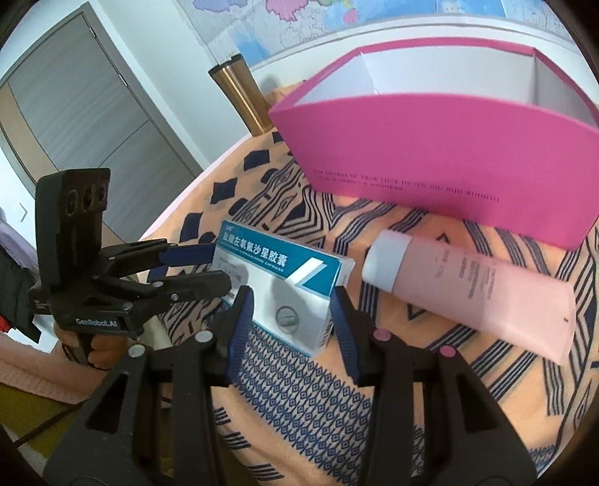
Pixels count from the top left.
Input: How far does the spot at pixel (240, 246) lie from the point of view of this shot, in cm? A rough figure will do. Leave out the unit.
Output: 17
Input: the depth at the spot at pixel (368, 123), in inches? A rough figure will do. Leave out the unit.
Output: 5
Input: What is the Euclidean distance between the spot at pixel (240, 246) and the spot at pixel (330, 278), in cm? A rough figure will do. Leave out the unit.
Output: 8
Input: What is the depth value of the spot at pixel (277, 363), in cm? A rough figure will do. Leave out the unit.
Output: 15
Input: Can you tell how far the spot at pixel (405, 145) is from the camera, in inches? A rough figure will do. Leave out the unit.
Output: 5
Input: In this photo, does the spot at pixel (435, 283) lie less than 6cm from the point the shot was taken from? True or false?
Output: false
